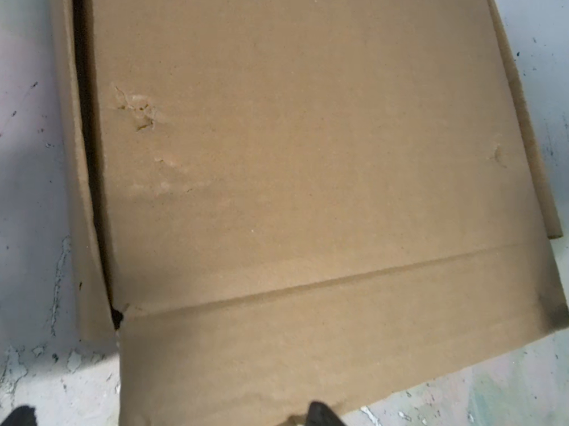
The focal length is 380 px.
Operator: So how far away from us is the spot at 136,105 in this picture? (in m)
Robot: I'd say 0.136 m.
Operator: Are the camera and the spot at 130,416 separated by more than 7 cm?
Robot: yes
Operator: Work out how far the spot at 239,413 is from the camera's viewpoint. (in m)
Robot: About 0.144 m.
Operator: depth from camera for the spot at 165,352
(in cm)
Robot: 13.0 cm.
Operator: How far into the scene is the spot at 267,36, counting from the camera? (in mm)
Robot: About 178 mm.
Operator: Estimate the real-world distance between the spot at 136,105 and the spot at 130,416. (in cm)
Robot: ~10.3 cm
